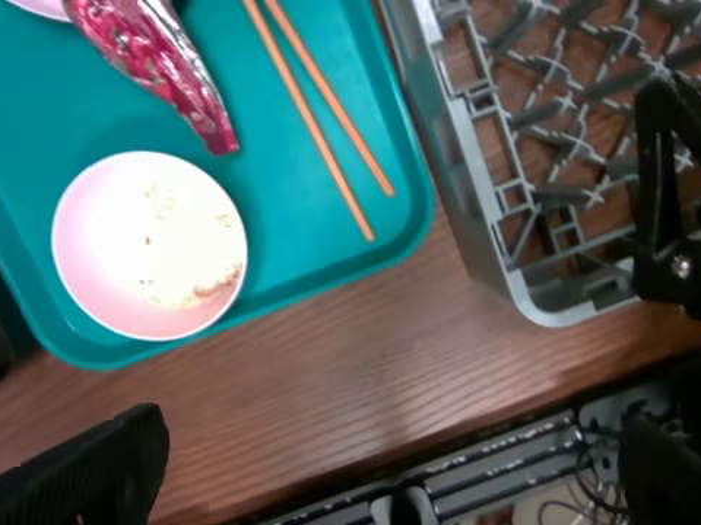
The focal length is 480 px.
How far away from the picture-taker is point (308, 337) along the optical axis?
368 millimetres

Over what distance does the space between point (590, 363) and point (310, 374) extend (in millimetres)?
223

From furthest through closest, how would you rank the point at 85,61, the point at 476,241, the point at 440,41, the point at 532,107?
the point at 85,61 → the point at 532,107 → the point at 476,241 → the point at 440,41

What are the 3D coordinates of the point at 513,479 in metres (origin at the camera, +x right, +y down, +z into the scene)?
(0.128, 0.170, 0.359)

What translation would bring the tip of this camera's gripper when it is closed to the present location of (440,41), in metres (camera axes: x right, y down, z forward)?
(0.037, -0.144, 0.137)

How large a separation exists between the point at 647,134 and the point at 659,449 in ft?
0.368

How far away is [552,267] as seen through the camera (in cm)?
32.6

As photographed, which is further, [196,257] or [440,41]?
[196,257]

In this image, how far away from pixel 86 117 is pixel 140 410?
316 millimetres

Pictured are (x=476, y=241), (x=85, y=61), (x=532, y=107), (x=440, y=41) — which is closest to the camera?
(x=440, y=41)

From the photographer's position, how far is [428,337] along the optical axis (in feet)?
1.194

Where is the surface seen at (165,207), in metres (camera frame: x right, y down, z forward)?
(-0.126, -0.038, 0.339)

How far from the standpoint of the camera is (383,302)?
0.361m

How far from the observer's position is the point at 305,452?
38.4cm

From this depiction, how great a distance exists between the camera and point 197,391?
14.90 inches

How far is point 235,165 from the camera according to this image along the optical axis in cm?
34.4

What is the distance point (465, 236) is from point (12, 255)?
0.315 m

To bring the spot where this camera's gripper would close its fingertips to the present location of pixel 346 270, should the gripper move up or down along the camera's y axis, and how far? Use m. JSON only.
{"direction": "up", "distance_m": 0.028}

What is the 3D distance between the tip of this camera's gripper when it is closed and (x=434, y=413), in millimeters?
298

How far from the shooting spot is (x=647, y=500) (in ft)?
0.263

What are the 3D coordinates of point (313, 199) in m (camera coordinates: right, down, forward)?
(-0.026, -0.046, 0.346)

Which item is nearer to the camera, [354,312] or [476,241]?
[476,241]

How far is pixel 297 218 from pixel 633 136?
245 millimetres

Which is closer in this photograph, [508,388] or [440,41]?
[440,41]

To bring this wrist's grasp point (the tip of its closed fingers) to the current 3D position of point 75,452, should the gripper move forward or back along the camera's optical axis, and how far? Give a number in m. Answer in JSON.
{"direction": "back", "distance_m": 0.021}

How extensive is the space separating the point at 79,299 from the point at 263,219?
4.98 inches

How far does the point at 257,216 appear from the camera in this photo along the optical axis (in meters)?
0.350
